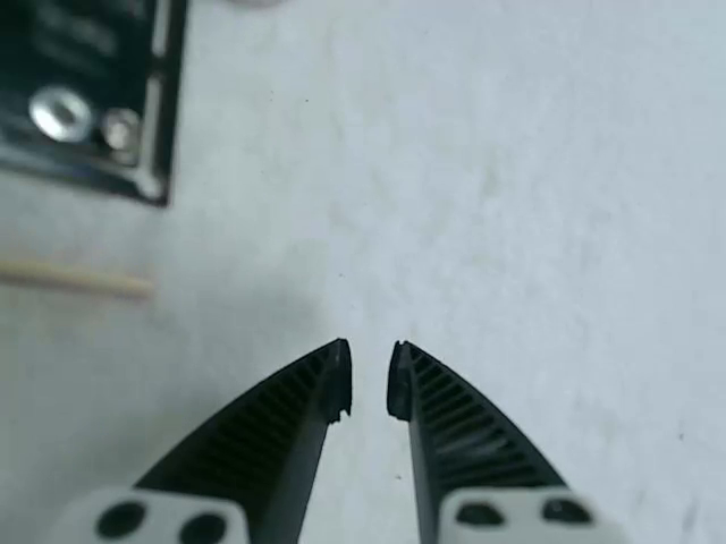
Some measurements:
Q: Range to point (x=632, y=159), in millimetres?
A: 202 mm.
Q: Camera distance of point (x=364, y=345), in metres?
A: 0.150 m.
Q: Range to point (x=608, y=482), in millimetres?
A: 169 mm.
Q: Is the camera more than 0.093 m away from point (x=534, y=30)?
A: Yes.
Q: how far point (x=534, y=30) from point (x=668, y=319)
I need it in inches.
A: 4.8 in.
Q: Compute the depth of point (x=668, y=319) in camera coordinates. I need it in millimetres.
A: 192 mm.
